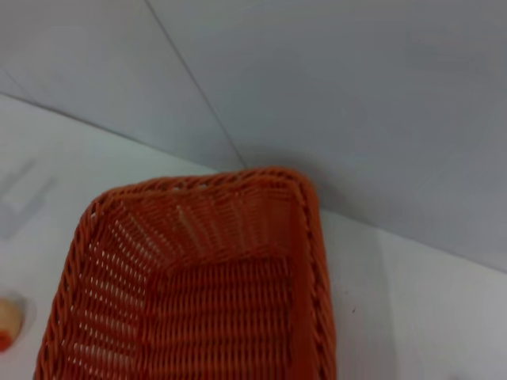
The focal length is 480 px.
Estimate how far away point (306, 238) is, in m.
0.319
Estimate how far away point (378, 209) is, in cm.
36.8
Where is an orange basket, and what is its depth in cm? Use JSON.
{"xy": [207, 284], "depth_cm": 41.7}
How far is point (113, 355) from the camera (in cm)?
38.4
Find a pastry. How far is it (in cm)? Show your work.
Pixel: (9, 321)
Edges: (11, 300), (11, 345)
Size in the image = 345 − 300 = 45 px
True size ≈ 4.4 cm
Distance from the camera = focal length × true size ÷ size in the image = 480 × 4.4 ÷ 45 = 46.9 cm
